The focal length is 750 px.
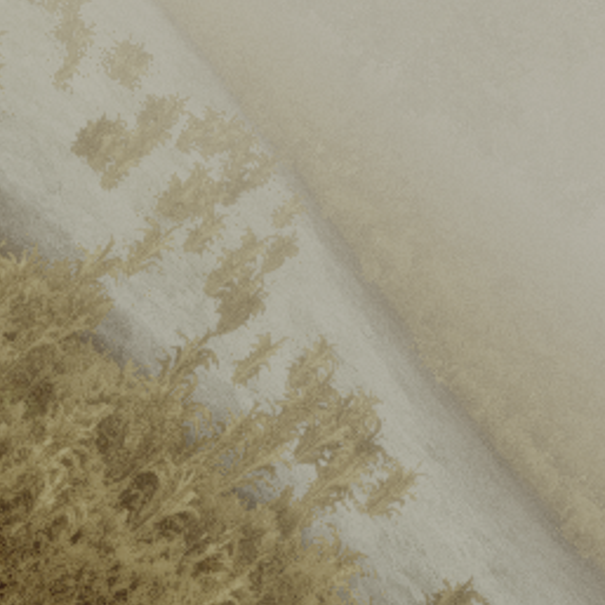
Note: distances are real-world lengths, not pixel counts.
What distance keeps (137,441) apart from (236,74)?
45.8 ft

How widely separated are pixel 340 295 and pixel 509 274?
35.6 ft

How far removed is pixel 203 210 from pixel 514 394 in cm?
720

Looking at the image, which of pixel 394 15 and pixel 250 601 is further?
pixel 394 15

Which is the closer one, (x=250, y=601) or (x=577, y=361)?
(x=250, y=601)

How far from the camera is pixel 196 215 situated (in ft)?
33.9

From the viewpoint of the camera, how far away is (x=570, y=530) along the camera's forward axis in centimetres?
1210

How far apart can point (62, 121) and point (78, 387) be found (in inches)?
208

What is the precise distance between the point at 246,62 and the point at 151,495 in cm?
1401

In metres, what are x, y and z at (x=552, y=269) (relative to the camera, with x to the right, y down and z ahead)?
(9.68, -1.71, 32.24)

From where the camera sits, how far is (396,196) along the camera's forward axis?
18.4 m

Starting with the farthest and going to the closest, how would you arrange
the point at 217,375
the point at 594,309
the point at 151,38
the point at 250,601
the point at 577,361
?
1. the point at 594,309
2. the point at 577,361
3. the point at 151,38
4. the point at 217,375
5. the point at 250,601

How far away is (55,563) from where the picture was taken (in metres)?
4.20

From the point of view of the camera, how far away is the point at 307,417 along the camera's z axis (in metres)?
7.57

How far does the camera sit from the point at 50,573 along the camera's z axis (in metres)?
4.25

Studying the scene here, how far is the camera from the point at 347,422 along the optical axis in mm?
8293

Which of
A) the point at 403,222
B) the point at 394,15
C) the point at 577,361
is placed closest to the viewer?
the point at 403,222

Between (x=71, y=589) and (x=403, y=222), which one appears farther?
(x=403, y=222)

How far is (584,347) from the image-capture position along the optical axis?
2232cm

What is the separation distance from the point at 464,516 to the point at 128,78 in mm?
7812

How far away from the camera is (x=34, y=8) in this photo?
11.9 m
